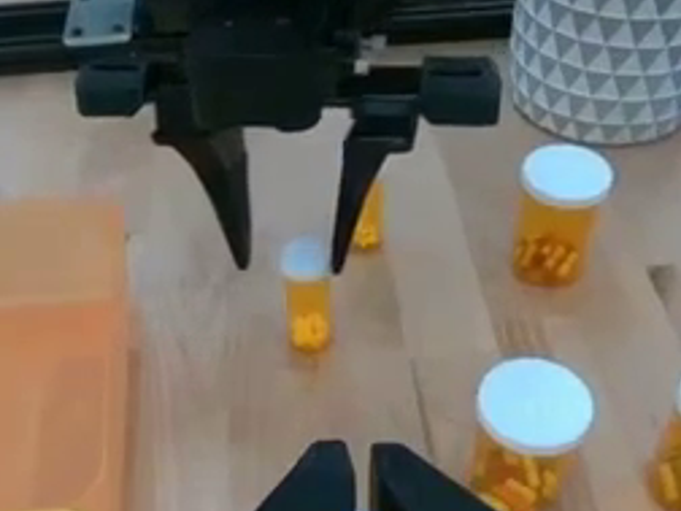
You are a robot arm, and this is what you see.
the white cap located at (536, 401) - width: 4 cm
